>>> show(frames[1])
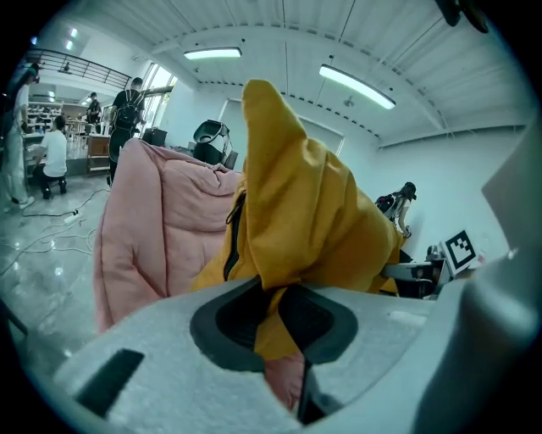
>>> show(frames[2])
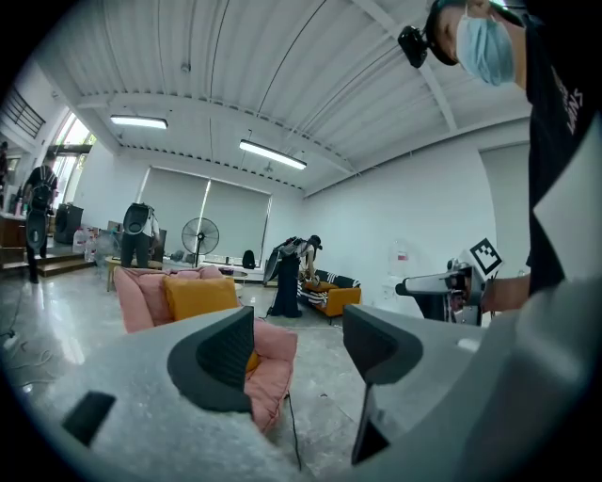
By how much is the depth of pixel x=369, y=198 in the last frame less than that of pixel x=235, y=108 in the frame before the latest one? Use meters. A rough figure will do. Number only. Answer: 0.5
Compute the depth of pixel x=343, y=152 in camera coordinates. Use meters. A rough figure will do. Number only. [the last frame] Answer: 2.4
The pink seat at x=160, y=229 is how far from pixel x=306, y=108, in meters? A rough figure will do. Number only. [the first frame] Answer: 3.9
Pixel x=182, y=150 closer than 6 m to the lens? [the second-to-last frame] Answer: Yes
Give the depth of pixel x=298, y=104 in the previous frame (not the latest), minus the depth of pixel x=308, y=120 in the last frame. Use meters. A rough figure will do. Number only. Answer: 0.9
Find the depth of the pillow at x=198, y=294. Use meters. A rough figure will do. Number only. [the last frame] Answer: 0.6
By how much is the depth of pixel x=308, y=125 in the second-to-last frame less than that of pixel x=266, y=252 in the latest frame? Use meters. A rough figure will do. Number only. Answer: 1.0
